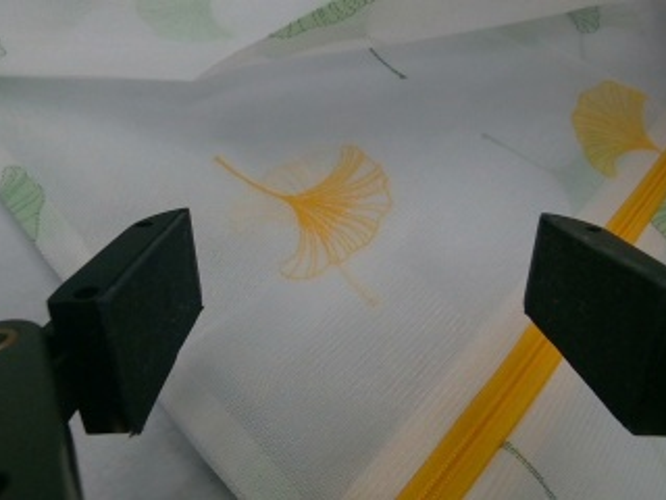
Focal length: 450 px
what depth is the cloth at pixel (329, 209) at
I'd say 6 inches.
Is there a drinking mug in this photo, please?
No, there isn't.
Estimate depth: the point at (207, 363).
The depth is 5 inches.
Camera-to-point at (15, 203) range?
The camera is 5 inches from the point at (15, 203).
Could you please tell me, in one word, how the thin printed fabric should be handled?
Gently
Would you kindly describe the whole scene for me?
Two dark gripper fingers reach in from the left and right over pale, thin fabric. The fabric is printed with yellow and green fan-shaped leaves, and a yellow zipper-like strip runs diagonally along the lower right. Another layer of the printed material lies across the top.
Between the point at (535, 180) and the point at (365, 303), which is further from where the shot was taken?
The point at (535, 180) is further away.
